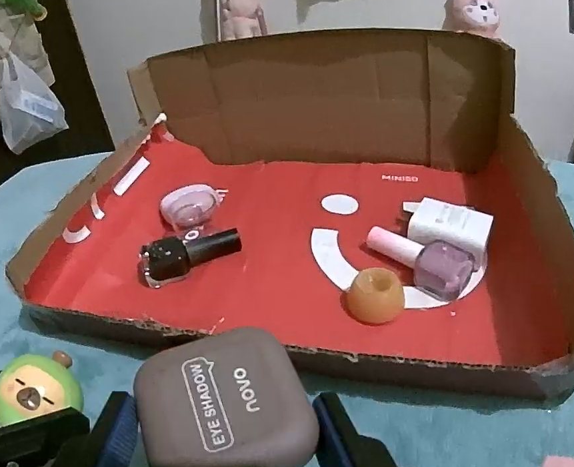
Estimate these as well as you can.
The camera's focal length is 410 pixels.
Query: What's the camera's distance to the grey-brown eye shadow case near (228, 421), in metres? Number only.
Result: 0.099
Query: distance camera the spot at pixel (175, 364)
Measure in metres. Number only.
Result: 0.114
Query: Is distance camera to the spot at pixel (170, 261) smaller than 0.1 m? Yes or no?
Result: no
